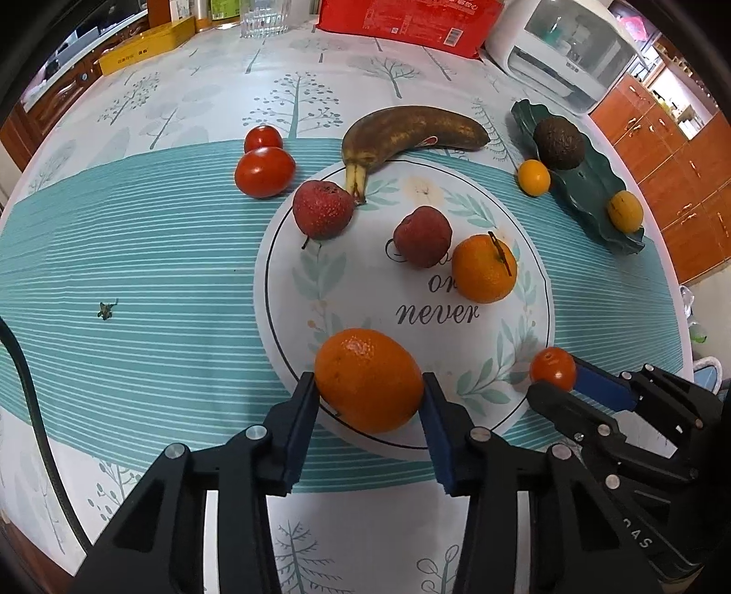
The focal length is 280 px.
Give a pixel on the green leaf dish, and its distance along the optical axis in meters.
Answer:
[589,192], 0.236 meters

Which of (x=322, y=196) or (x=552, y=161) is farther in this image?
(x=552, y=161)

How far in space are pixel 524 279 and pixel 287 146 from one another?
0.197 m

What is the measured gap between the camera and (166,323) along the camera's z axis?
0.125 meters

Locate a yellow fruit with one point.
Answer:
[625,210]

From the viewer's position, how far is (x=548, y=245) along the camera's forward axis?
0.195 meters

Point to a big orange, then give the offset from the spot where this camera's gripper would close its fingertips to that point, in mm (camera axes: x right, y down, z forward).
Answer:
(368,379), offset (2, -10, -33)

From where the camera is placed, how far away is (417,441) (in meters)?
0.132

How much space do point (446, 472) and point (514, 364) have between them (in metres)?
0.114

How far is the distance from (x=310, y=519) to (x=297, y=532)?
0.011m

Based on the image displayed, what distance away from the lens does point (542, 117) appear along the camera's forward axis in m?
0.258

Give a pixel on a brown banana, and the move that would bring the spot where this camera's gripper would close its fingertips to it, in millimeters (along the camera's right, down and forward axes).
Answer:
(411,133), offset (34, -158, 36)

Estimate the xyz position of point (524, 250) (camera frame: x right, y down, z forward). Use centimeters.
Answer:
(12.3, -4.5, 18.6)

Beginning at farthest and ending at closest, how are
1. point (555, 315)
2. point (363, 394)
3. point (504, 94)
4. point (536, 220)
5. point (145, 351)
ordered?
point (504, 94), point (536, 220), point (555, 315), point (145, 351), point (363, 394)

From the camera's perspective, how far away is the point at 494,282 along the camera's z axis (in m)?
0.136

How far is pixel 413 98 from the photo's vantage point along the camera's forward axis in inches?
8.89

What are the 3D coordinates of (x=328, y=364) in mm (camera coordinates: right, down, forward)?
(-13, 20, 101)

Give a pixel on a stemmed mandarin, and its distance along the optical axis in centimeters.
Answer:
(484, 267), 13.5 centimeters

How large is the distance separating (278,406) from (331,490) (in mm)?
61

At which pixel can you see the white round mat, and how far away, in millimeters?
(411,192), 180 millimeters

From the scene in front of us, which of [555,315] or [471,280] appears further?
[555,315]

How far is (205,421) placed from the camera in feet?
0.379

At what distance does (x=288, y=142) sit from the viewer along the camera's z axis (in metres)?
0.177
